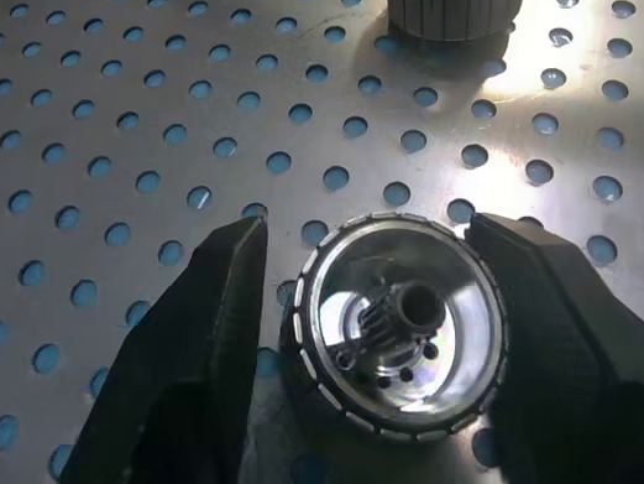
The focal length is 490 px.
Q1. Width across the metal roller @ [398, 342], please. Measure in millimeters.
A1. 40

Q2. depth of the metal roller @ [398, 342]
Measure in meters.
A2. 0.085

